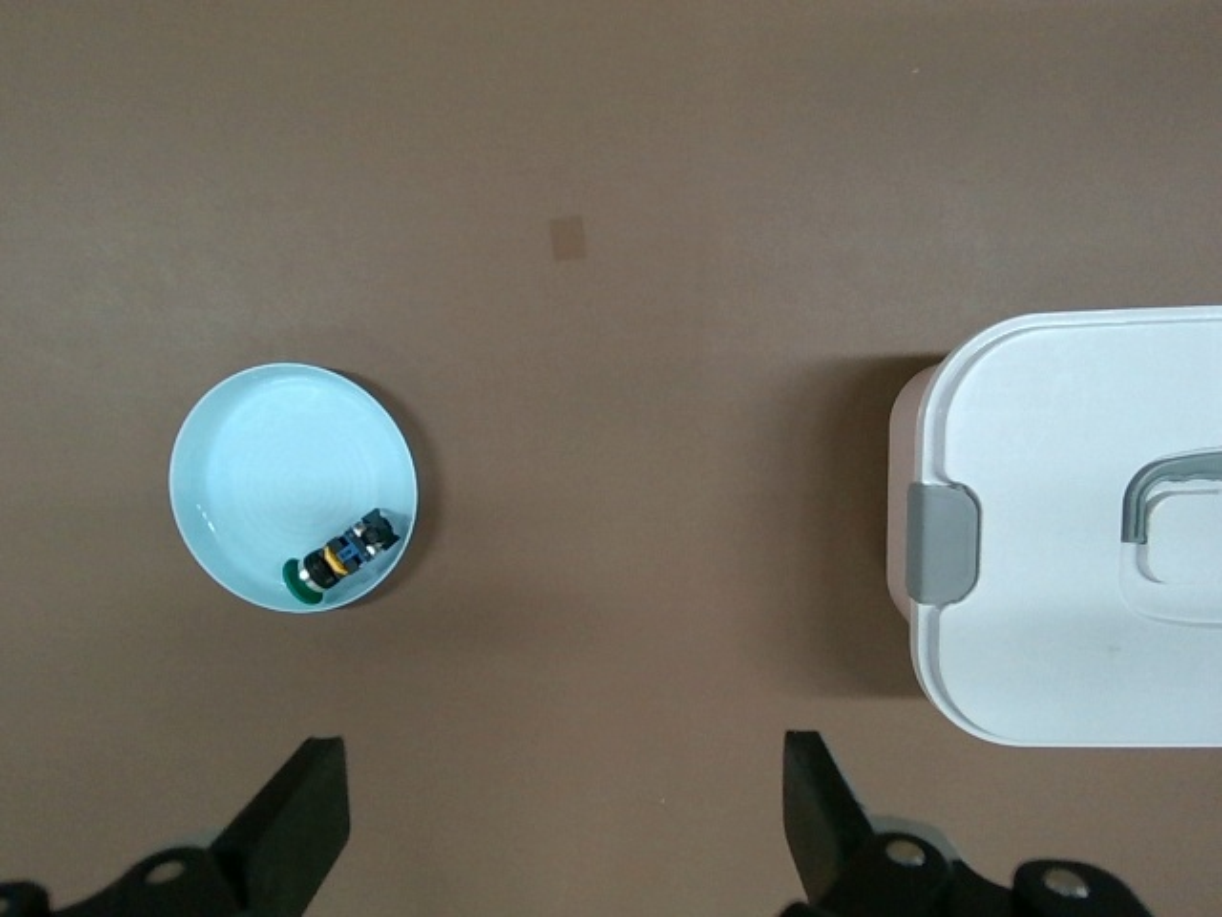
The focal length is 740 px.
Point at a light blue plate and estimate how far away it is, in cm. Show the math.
Location: (287, 453)
Opposite edges: (294, 365), (294, 612)
Size in the image = 612 − 365 = 247 px
Actual size ≈ 18.3 cm
Depth = focal length × actual size ÷ size in the image = 740 × 18.3 ÷ 247 = 54.8 cm
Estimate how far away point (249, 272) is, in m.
0.540
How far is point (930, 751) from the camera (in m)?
0.567
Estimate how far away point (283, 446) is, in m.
0.553
